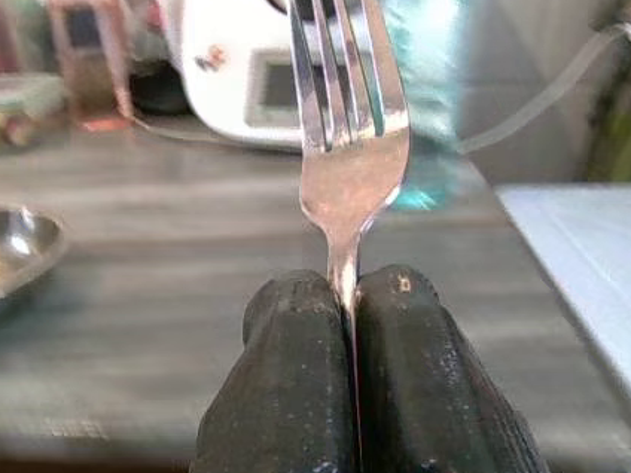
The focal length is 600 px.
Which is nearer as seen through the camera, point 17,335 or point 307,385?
point 307,385

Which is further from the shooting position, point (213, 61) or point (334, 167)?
point (213, 61)

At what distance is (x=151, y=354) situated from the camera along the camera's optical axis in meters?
0.30

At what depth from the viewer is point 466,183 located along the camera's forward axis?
0.52 metres

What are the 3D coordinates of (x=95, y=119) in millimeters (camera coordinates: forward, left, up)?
(736, 269, 143)

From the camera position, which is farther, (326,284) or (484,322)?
(484,322)

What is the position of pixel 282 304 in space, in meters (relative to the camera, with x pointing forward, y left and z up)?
(0.082, 0.005, -0.009)

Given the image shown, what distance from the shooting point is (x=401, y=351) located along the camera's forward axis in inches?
2.74

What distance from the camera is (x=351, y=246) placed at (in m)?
0.11

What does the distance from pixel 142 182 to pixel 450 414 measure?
0.53 meters

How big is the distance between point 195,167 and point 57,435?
366mm

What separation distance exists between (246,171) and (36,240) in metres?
0.23

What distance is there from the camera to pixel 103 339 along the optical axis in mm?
316

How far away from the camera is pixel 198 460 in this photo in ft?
0.20

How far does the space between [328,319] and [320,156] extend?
55mm

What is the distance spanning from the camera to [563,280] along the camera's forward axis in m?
0.37

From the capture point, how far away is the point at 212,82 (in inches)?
24.33
